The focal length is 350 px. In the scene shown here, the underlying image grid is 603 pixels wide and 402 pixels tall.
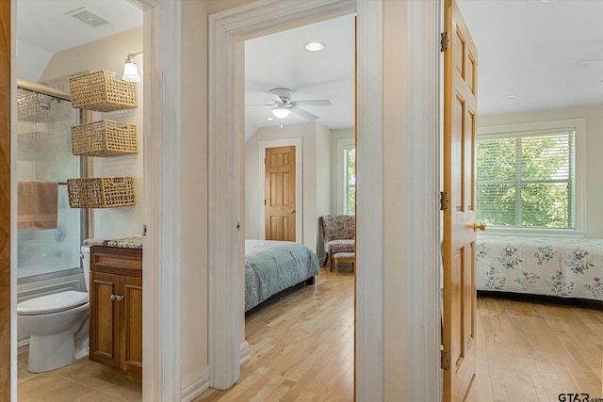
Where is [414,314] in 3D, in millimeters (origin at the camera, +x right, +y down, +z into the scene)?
(508, 514, 1597)

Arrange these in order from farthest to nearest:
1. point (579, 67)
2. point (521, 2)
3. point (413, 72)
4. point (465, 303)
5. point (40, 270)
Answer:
1. point (579, 67)
2. point (40, 270)
3. point (521, 2)
4. point (465, 303)
5. point (413, 72)

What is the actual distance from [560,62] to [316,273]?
11.4 ft

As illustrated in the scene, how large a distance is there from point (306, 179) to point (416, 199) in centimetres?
442

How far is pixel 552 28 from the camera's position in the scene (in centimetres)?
276

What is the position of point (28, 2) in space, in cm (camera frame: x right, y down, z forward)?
(-181, -132, 234)

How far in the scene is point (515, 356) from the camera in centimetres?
258

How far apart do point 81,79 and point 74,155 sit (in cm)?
65

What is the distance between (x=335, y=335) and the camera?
296 cm

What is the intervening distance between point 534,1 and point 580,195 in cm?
357

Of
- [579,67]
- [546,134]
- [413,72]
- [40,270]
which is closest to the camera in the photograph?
[413,72]

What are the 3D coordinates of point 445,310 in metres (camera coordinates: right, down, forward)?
(0.66, 0.51, 1.64)

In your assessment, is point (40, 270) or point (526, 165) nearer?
point (40, 270)

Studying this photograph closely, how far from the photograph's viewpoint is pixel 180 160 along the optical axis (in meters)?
1.95

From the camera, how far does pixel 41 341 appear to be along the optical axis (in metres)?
2.38

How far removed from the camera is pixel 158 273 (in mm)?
1852

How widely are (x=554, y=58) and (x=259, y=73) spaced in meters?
2.86

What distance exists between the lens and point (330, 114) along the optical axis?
536cm

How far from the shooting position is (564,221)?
4977 millimetres

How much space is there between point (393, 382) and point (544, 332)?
7.14ft

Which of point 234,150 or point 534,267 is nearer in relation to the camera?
point 234,150

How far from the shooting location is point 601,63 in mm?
3422

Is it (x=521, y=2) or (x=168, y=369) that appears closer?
(x=168, y=369)
